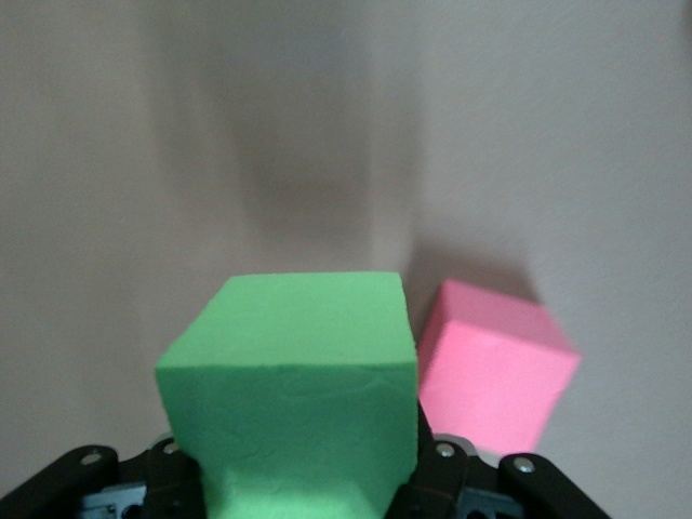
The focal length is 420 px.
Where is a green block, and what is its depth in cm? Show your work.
Location: (289, 384)
Edges: (162, 395), (415, 395)
Span in pixels = 415 - 162 = 253 px
Real span ~ 5.8 cm
Distance = focal length * real span / span in pixels = 420 * 5.8 / 253 = 9.6 cm
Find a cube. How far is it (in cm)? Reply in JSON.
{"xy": [498, 362], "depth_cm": 18.9}
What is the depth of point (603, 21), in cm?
19.2
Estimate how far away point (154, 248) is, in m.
0.264
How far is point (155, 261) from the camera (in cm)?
26.7
